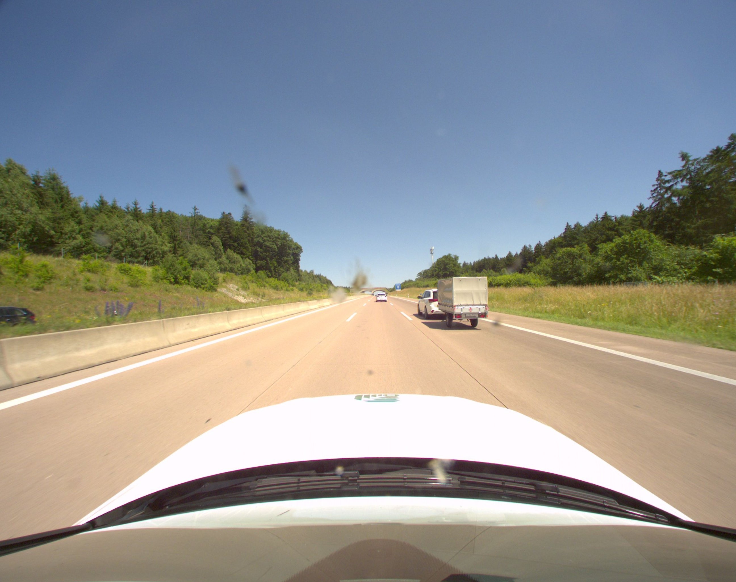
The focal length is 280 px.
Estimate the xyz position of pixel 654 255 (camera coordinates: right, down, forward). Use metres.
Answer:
(34.96, -4.11, 34.21)

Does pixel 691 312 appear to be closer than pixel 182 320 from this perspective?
No

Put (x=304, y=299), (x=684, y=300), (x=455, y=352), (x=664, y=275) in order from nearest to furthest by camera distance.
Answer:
(x=455, y=352) < (x=684, y=300) < (x=304, y=299) < (x=664, y=275)

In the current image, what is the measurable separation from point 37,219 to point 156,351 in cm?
5116

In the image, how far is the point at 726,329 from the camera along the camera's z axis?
8.94m

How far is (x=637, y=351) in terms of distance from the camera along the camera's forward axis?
21.5 feet

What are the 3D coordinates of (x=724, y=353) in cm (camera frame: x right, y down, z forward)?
(796, 143, 624)

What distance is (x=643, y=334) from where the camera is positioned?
29.3ft

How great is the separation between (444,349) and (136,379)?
649cm

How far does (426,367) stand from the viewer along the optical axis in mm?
5431

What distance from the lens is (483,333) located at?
9662 mm

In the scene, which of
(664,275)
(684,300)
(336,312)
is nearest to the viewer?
(684,300)

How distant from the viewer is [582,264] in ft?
172

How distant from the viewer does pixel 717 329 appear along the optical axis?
9039mm

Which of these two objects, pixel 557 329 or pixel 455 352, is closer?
pixel 455 352

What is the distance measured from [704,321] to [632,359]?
24.2 feet

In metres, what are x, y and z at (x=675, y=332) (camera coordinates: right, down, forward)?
(9.60, 1.36, 8.75)

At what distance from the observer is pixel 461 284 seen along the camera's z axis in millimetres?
9574

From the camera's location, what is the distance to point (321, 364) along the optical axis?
5806 mm

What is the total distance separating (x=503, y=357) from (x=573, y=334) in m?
4.86

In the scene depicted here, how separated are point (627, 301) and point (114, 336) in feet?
69.2

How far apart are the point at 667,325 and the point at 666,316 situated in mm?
981

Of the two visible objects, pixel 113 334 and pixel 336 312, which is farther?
pixel 336 312
